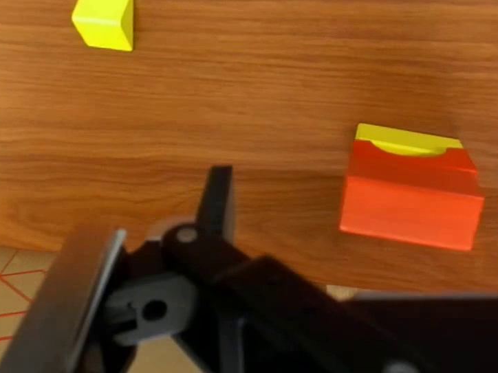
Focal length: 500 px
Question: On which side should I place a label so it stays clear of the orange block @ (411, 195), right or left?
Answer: left

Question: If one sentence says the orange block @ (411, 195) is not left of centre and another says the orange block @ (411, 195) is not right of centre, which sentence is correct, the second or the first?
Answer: the first

